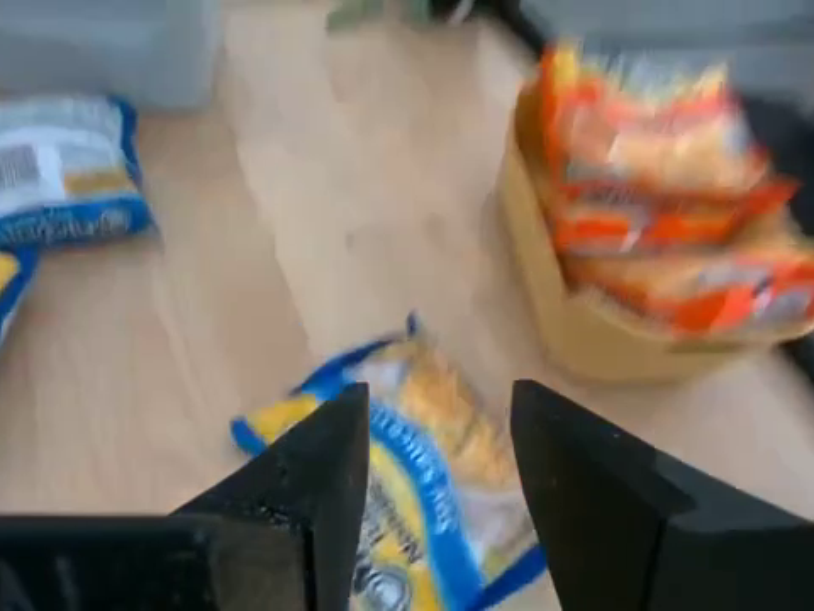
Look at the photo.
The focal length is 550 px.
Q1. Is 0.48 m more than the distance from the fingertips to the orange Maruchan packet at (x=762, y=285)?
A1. yes

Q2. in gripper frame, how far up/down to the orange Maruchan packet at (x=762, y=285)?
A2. down 0.028 m

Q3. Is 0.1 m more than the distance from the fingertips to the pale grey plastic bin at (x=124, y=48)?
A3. no

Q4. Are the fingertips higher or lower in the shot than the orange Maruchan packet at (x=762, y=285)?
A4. lower

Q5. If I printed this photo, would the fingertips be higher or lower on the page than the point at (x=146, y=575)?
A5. higher

